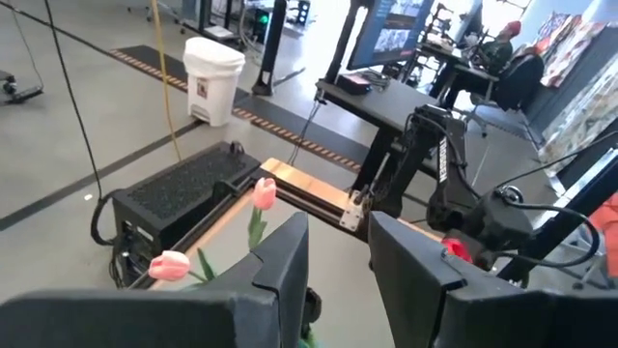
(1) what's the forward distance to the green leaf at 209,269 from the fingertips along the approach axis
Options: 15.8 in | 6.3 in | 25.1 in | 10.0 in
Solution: 10.0 in
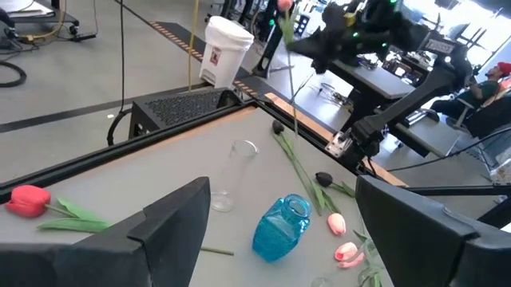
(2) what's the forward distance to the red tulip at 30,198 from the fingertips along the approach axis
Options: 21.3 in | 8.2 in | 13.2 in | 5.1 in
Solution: 8.2 in
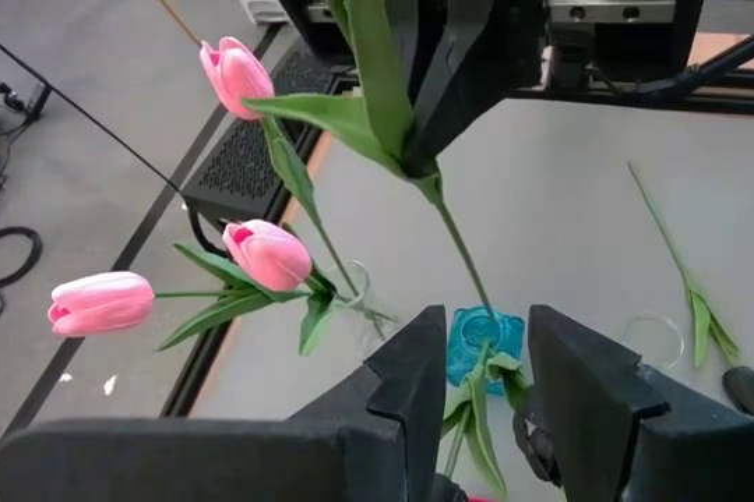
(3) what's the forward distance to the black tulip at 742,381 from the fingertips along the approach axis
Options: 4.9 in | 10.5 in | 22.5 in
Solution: 10.5 in
